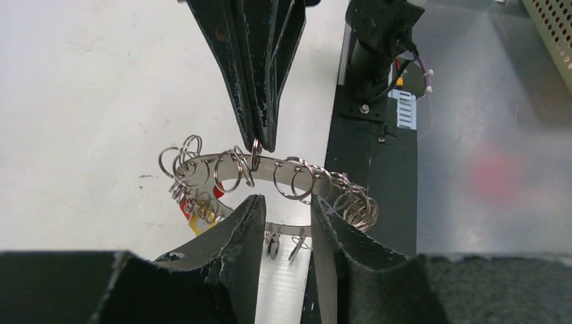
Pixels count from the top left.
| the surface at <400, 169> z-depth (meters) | 0.409 |
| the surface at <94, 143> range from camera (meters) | 0.403 |
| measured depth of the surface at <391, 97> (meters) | 0.463 |
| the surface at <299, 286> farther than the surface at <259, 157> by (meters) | 0.187 |
